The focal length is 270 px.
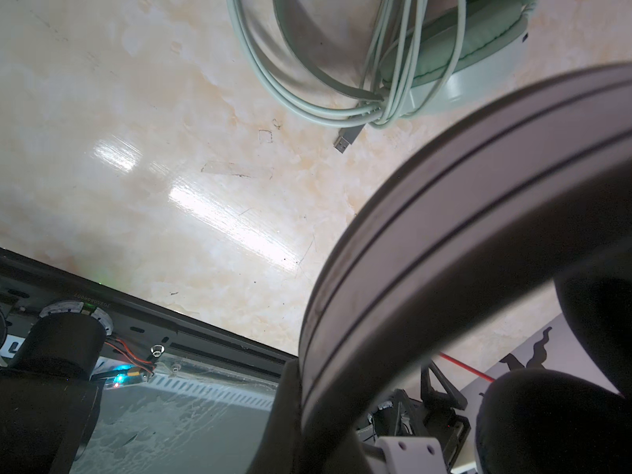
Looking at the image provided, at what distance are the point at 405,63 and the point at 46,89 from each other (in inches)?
10.41

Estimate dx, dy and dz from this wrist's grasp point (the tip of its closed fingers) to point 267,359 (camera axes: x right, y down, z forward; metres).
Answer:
(-0.074, 0.136, 0.335)

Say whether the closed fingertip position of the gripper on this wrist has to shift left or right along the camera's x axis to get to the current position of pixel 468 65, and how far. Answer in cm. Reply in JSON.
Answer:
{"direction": "right", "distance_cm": 10.6}

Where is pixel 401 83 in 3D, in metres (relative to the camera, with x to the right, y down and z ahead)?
(0.063, -0.105, 0.193)

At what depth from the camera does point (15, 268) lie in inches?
9.54

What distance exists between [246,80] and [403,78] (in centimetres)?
12.8

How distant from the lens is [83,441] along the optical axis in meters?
0.182

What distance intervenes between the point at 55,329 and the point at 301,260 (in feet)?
0.816

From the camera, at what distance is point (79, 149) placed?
210 millimetres

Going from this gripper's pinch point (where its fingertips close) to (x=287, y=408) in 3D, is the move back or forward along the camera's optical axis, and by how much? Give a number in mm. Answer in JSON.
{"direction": "back", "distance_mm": 25}

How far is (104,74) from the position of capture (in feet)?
0.623

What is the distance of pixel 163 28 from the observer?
18.7cm

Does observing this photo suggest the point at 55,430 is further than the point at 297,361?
Yes

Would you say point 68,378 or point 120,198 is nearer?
point 68,378

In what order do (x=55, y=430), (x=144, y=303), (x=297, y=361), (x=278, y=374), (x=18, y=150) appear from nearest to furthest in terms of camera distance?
(x=297, y=361), (x=55, y=430), (x=18, y=150), (x=144, y=303), (x=278, y=374)

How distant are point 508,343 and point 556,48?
62.2 cm

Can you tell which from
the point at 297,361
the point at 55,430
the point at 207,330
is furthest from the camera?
the point at 207,330

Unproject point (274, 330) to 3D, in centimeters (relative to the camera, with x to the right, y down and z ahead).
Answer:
(-6.3, 13.0, 40.0)

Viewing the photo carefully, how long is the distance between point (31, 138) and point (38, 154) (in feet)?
0.039

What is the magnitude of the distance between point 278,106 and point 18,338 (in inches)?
13.85

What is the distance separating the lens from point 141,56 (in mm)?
191

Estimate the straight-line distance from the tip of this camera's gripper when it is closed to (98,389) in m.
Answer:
0.204

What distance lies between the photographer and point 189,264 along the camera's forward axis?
298 millimetres

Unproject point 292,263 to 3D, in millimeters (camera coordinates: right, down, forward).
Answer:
(-30, 31, 343)

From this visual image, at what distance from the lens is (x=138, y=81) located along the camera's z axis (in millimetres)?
198

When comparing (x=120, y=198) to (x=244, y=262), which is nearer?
(x=120, y=198)

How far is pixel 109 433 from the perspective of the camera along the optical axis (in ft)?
1.312
